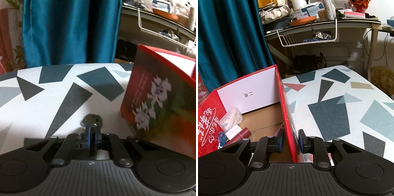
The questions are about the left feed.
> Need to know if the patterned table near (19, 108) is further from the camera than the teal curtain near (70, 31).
nope
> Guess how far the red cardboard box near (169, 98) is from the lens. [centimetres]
roughly 9.7 centimetres
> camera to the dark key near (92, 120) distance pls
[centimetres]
roughly 16.9 centimetres
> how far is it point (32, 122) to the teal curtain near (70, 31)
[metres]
roughly 0.269 metres
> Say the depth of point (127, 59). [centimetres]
roughly 75.9 centimetres
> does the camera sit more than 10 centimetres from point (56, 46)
yep
